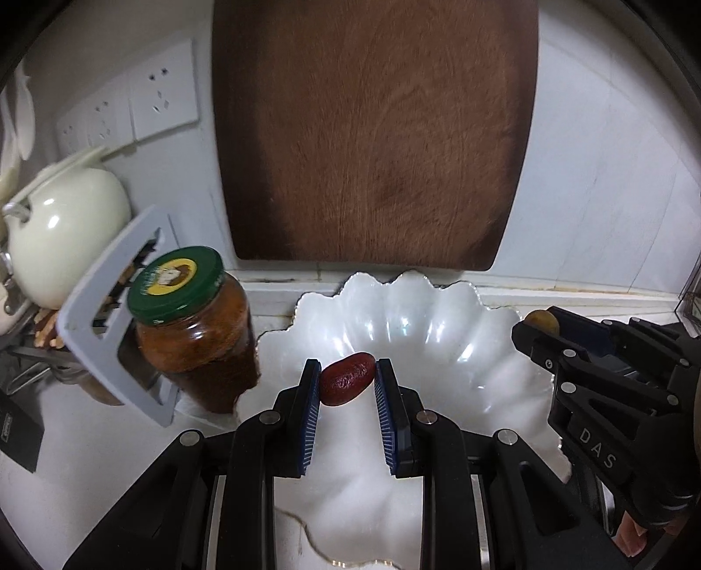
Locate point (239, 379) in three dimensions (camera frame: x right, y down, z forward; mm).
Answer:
(-90, 69, 207)

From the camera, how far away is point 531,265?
296mm

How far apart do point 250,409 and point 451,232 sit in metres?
0.228

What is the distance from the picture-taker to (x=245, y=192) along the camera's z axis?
0.214 metres

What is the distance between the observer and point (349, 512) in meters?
0.160

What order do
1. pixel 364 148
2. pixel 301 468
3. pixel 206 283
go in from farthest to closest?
1. pixel 364 148
2. pixel 206 283
3. pixel 301 468

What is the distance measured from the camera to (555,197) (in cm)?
22.8

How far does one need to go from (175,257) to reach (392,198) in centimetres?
18.7

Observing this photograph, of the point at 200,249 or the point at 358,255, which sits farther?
the point at 358,255

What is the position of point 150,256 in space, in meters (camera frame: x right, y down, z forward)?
(-0.201, -0.042, 0.219)

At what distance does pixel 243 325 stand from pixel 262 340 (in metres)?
0.026

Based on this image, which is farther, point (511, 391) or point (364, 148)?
point (511, 391)

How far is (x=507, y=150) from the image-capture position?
17.5cm

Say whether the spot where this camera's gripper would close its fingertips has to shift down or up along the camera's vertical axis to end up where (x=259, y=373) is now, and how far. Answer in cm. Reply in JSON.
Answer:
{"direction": "down", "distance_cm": 2.7}

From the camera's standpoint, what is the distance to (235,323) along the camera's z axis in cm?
18.9

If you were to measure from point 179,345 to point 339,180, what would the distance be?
0.178 metres

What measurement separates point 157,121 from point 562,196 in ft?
1.475

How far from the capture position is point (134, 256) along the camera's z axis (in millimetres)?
184

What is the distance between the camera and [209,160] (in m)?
0.217

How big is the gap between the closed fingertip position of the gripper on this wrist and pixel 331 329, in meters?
0.141

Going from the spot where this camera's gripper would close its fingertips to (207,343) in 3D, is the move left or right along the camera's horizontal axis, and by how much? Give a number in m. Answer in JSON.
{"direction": "left", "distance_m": 0.098}

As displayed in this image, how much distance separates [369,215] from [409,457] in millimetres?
203

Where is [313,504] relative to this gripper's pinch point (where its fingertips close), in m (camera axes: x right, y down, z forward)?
(-0.024, 0.111, 0.018)

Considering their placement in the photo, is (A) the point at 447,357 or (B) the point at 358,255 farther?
(A) the point at 447,357

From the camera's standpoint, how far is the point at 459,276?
31.1 cm

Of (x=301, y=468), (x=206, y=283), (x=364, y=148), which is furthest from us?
(x=364, y=148)

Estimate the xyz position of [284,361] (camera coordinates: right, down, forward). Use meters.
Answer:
(-0.056, 0.057, 0.230)
